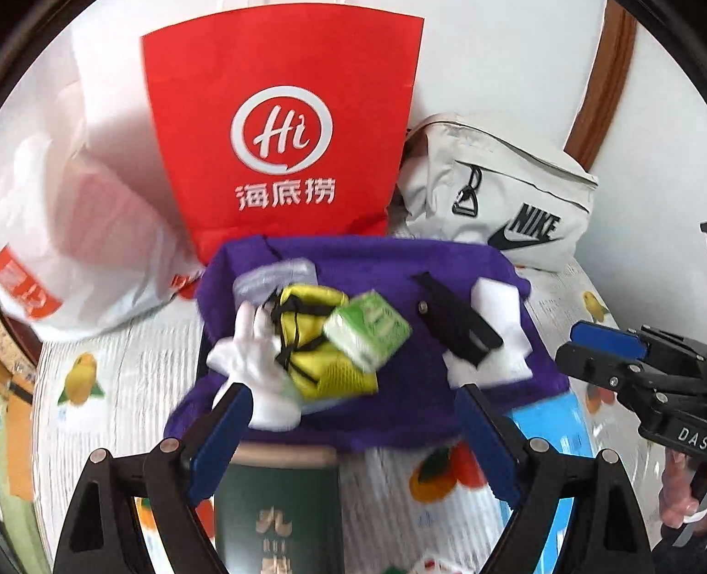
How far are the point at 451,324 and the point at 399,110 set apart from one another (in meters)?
0.209

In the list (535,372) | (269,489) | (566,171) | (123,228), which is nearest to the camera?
(269,489)

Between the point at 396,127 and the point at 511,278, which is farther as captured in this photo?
the point at 511,278

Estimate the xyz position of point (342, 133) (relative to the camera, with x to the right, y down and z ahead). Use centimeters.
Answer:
(-0.9, -13.5, 22.2)

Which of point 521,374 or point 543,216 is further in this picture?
point 543,216

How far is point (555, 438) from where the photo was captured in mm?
160

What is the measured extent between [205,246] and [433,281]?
0.264 m

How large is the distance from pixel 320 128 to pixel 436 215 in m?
0.179

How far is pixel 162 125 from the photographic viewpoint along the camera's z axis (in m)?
0.170

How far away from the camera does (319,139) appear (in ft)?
0.727

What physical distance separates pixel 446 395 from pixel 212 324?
0.220 metres

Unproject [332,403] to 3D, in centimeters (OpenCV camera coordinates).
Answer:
(-1.6, 8.9, 20.3)

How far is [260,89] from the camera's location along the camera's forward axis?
17.4cm

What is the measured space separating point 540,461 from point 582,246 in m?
0.686

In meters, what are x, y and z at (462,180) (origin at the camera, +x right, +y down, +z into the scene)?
(0.131, -0.131, 0.308)

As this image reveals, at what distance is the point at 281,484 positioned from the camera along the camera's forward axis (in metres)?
0.131

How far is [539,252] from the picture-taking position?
1.133ft

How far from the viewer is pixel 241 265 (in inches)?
11.17

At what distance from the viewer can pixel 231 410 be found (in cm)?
8.8

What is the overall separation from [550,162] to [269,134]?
1.144ft

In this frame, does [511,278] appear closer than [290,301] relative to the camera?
No

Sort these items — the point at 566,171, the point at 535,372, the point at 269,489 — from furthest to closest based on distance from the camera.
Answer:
1. the point at 566,171
2. the point at 535,372
3. the point at 269,489

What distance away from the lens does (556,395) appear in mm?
207
